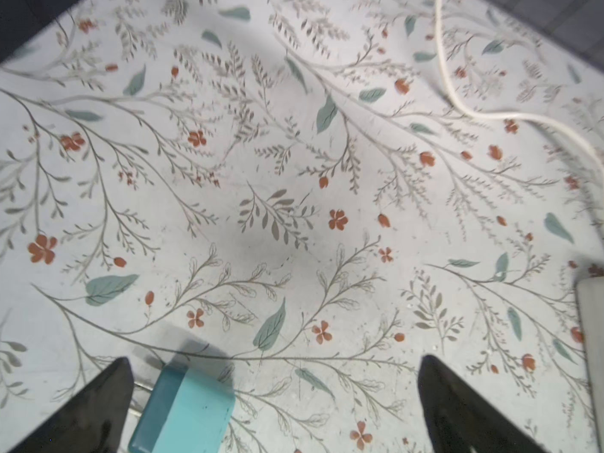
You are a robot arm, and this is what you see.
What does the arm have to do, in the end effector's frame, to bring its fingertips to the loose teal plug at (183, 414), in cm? 4.7 cm left; 7.2 cm down; 3.0 cm forward
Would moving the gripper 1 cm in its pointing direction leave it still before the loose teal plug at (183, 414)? Yes
